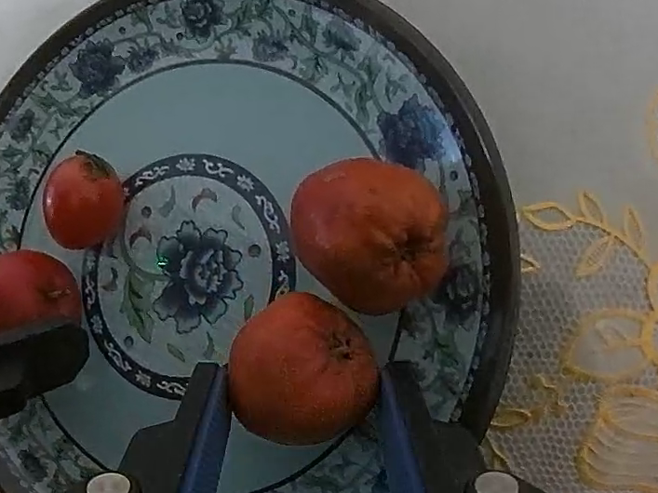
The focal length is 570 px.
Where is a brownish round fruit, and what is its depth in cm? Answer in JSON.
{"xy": [302, 373], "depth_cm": 10.8}
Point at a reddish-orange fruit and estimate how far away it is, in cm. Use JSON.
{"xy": [364, 218], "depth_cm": 11.0}
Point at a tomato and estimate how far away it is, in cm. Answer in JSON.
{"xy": [85, 193], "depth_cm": 14.6}
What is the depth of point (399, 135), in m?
0.138
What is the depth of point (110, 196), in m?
0.150
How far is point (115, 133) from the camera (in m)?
0.169
